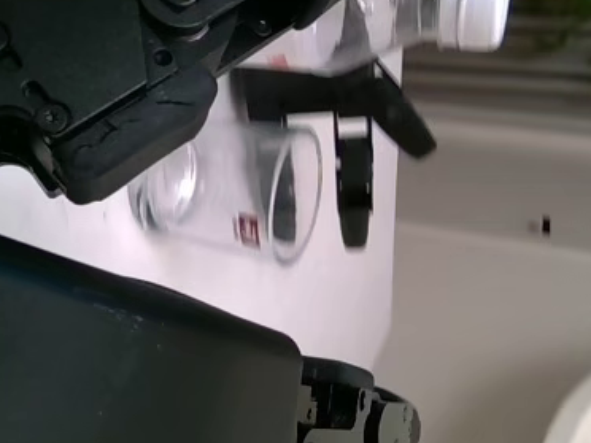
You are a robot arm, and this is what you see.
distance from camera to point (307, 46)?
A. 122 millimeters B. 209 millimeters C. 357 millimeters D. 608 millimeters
B
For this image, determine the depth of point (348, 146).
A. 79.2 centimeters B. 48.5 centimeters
B
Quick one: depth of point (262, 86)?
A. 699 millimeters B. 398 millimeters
B
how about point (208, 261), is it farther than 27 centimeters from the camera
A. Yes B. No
A
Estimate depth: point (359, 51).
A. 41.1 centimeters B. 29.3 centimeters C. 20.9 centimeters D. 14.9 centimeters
C
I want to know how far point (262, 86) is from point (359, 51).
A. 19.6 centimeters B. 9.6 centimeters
A
